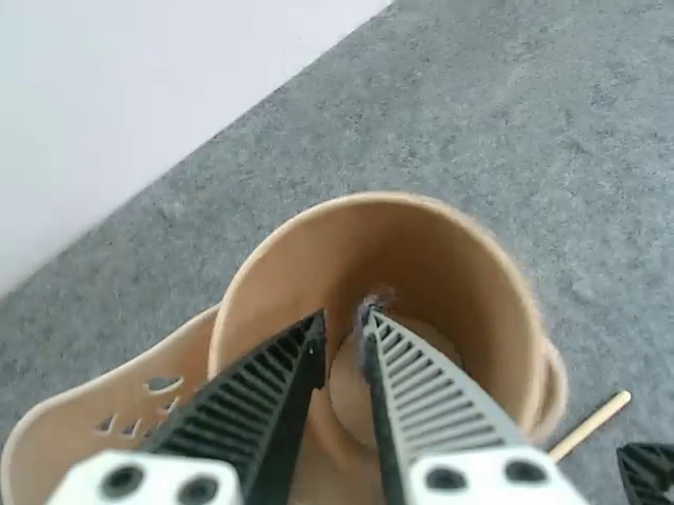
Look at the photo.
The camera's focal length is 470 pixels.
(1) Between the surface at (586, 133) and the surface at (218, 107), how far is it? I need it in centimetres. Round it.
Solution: 28 centimetres.
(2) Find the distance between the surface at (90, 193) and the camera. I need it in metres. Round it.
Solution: 0.37 metres.
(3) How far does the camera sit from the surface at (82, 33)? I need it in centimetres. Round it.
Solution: 30 centimetres.
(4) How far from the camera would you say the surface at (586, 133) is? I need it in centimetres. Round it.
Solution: 34 centimetres.
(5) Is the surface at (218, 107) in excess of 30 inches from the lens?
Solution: No.
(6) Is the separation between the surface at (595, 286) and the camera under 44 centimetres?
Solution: Yes.
